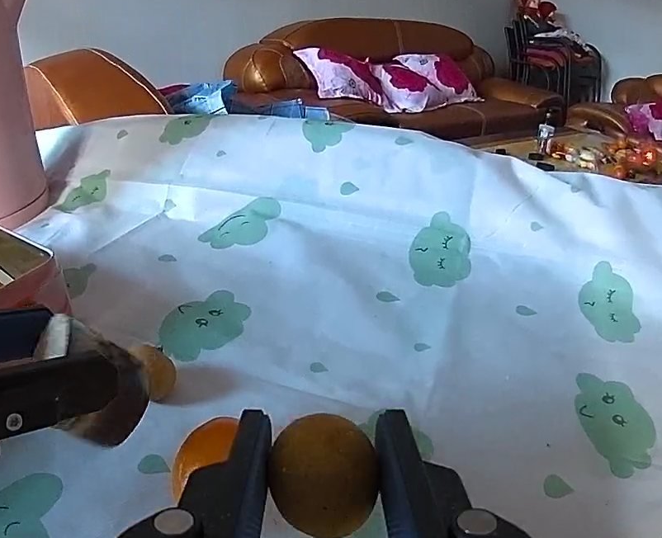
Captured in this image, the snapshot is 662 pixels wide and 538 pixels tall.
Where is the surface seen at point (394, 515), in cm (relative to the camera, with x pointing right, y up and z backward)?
(1.2, -4.7, -8.8)

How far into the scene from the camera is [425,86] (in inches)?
105.64

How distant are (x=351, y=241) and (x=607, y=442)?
8.56 inches

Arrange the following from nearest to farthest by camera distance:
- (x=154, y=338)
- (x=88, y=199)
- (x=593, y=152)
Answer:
(x=154, y=338)
(x=88, y=199)
(x=593, y=152)

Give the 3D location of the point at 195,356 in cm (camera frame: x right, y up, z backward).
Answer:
(-6.8, -4.4, -24.5)

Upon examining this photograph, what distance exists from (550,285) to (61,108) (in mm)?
1309

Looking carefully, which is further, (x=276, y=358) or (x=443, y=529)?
(x=276, y=358)

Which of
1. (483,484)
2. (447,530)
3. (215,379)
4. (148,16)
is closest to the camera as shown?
(447,530)

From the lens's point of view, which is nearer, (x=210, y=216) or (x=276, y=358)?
(x=276, y=358)

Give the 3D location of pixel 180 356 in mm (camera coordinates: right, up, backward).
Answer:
(-76, -43, -244)

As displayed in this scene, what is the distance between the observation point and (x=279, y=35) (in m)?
2.65

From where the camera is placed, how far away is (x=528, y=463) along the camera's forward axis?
189 mm

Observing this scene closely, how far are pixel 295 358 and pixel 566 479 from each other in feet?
0.46

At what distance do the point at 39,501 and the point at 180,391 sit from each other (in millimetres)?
85

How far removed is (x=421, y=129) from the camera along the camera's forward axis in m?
2.41

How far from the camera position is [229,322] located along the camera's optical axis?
27.4 centimetres

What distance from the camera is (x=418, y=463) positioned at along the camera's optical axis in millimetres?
96

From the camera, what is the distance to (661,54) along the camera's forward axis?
314.3 cm

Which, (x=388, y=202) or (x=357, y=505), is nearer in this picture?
(x=357, y=505)

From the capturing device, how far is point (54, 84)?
122.2cm

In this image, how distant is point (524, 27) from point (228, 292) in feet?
13.82

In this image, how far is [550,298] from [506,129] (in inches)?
110.66

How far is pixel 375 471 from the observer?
0.10 m
